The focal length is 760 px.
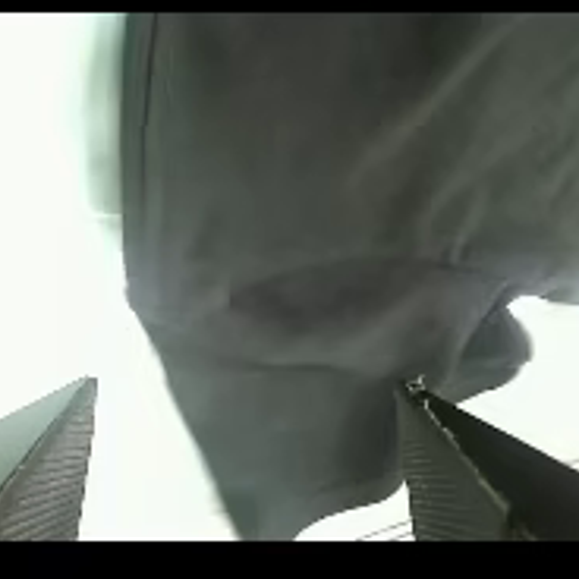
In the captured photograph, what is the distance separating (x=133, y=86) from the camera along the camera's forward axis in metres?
0.181

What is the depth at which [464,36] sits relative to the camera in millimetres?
241

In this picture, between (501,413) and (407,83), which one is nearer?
(407,83)

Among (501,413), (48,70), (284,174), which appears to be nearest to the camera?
(48,70)

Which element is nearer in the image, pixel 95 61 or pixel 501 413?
pixel 95 61

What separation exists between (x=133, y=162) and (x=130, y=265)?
3.3 cm

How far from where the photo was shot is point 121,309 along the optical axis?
0.222 meters

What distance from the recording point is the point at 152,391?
0.834 feet

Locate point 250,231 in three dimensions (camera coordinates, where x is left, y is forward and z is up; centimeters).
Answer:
(1.2, 23.0, 1.8)

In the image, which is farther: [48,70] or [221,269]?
[221,269]

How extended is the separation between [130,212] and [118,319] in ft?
0.121

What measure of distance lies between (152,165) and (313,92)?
0.052 meters

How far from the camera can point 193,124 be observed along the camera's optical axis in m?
0.197

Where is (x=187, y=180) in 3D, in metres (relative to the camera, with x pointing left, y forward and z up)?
(0.028, 0.206, 0.030)

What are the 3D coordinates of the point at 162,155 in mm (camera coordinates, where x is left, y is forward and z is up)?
(34, 198, 35)

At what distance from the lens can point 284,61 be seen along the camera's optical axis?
204mm

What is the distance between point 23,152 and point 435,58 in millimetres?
132

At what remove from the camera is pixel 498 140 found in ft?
0.953

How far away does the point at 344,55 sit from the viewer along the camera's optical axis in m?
0.215

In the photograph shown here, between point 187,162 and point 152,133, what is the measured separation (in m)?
0.014

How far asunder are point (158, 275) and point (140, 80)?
6.1 cm

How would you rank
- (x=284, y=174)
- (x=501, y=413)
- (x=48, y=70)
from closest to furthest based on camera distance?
(x=48, y=70) → (x=284, y=174) → (x=501, y=413)

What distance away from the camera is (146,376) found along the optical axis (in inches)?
9.73
